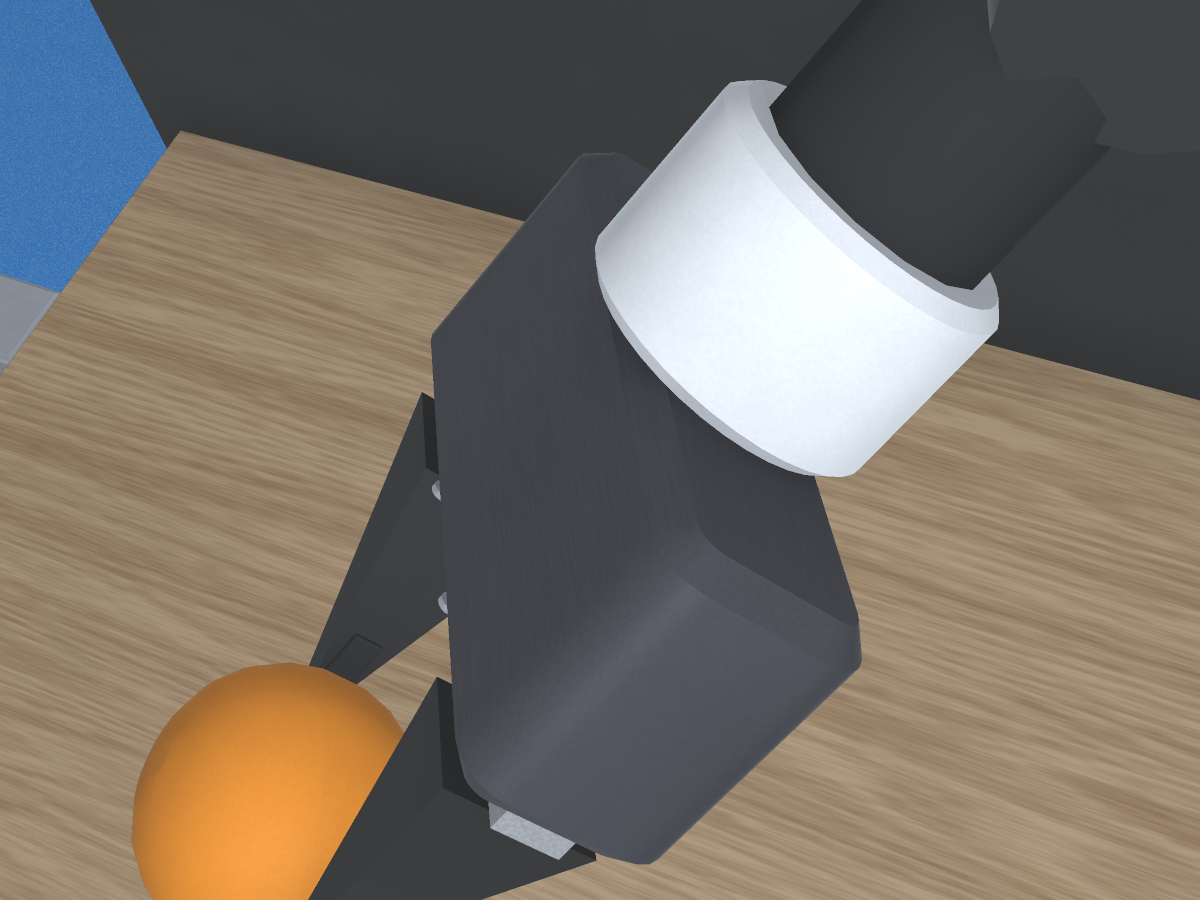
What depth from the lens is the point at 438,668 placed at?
0.57 metres

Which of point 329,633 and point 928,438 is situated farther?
point 928,438

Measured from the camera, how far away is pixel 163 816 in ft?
1.28

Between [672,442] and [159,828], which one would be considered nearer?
[672,442]

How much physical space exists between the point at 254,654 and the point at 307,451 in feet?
0.23

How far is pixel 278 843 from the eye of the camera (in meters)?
0.38

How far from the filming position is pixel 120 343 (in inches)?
26.21

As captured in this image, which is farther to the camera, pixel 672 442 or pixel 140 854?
pixel 140 854

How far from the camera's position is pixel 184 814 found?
388 mm

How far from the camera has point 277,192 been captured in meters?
0.69

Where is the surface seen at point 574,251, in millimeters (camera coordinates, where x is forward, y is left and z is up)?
(381, 5, 37)

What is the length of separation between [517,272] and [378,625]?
8.3 cm

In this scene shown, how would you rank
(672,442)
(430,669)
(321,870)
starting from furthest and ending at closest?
1. (430,669)
2. (321,870)
3. (672,442)

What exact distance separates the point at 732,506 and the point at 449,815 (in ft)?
0.24

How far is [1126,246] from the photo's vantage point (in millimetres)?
539

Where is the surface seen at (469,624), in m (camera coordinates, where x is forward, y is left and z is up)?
(0.341, 0.022, -0.029)

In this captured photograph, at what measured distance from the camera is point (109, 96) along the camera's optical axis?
209.2 cm

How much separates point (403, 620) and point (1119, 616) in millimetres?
216

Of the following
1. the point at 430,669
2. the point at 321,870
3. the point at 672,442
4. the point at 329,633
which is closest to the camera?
the point at 672,442

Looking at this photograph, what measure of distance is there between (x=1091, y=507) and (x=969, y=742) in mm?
80

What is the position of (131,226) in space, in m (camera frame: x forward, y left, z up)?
(0.695, 0.160, 0.077)

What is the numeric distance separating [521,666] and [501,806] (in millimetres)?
25

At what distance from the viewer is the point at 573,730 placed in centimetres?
31.4
